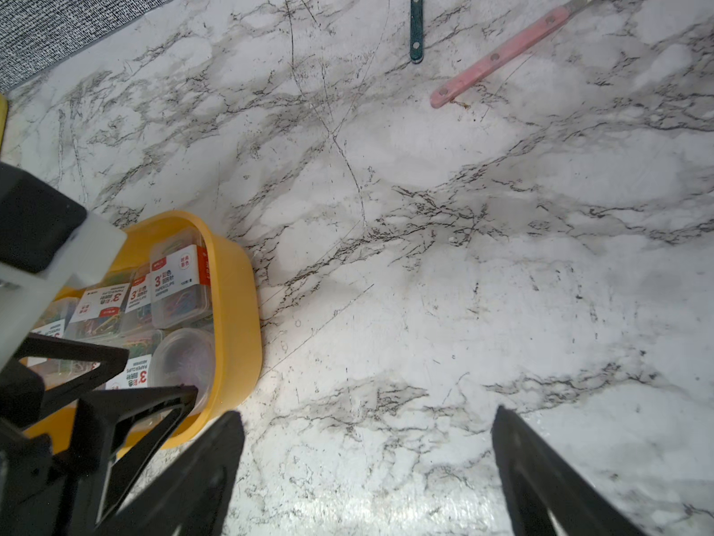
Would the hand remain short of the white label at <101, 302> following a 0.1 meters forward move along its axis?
Yes.

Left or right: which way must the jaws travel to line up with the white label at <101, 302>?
Left.

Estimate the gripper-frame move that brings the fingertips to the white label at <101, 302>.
Left: 0.250 meters, down: 0.070 meters, forward: 0.168 meters.

